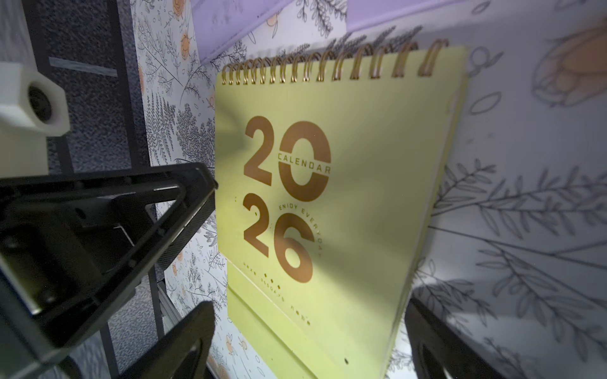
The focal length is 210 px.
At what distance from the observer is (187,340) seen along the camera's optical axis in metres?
0.08

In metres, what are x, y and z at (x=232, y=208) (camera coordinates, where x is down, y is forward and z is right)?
(0.013, 0.173, -0.060)

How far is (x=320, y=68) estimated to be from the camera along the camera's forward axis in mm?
103

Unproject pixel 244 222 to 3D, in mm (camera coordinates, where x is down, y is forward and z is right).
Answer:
(23, 165, -48)

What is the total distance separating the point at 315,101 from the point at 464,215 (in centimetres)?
7.9

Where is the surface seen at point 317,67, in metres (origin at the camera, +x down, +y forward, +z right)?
(-0.057, 0.104, 0.005)

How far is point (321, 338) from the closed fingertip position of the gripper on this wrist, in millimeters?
52

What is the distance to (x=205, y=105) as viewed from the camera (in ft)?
0.64

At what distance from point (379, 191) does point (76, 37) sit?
0.47 m

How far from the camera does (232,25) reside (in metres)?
0.15

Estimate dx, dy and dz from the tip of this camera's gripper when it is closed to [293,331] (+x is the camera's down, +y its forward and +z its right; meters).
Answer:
(0.042, 0.055, -0.009)

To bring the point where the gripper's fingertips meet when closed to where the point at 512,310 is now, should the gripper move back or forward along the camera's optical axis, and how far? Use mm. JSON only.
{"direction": "back", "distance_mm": 21}

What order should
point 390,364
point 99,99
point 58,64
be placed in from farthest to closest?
point 99,99, point 58,64, point 390,364

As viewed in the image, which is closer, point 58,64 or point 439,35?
point 439,35

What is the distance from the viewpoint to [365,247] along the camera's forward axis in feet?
0.33

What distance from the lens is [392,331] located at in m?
0.10

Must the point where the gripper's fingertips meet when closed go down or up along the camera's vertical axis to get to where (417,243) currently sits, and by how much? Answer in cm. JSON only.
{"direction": "up", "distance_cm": 3.1}

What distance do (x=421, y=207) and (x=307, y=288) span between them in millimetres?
82

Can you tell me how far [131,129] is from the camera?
380 mm

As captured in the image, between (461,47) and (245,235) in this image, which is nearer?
(461,47)

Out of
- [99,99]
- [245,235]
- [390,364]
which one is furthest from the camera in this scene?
[99,99]

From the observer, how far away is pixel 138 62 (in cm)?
30.5

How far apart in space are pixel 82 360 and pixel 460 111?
658 millimetres

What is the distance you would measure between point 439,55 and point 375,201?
0.06 m

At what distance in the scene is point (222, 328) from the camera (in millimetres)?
250

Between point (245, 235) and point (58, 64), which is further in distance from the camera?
point (58, 64)
